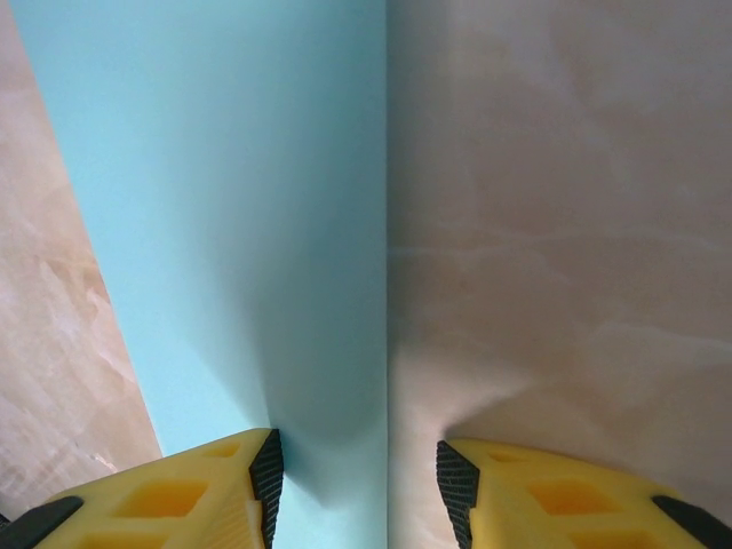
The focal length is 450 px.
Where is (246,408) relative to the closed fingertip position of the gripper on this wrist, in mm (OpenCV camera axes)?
(-32, -2, 24)

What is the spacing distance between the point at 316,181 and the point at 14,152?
0.094 meters

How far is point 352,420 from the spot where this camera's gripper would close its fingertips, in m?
0.008

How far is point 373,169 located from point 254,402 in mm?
71

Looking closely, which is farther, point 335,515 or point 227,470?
point 335,515

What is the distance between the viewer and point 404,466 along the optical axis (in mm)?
98

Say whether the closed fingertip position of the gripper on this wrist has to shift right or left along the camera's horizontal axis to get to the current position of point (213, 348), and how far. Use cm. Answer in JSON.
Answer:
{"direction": "left", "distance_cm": 3.9}

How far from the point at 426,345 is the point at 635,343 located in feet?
0.107

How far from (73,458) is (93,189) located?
0.160m

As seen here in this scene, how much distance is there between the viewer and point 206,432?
0.133m

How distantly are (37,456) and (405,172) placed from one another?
26.9 cm

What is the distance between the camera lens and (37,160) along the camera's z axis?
11.3cm

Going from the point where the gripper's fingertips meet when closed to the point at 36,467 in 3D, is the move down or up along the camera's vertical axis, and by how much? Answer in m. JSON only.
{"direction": "down", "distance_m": 0.068}

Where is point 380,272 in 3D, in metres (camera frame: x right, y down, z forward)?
(0.002, -0.001, 0.078)

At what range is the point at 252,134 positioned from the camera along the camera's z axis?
7.8 centimetres

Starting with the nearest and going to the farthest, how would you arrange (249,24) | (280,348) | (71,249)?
1. (249,24)
2. (280,348)
3. (71,249)

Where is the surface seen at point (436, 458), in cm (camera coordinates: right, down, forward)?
(1.4, 3.6, 9.2)

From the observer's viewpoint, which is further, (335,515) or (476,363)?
(335,515)

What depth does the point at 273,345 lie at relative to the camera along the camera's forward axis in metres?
0.100

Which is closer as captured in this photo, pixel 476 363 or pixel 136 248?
pixel 476 363

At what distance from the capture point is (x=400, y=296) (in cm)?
7.8

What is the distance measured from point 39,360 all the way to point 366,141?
0.173m

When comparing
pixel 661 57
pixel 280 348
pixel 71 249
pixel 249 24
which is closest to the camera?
pixel 661 57

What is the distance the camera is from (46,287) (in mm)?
142

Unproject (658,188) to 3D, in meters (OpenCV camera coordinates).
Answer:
(0.035, -0.011, 0.053)

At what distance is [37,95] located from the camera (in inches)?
3.99

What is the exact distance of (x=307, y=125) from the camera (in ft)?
0.236
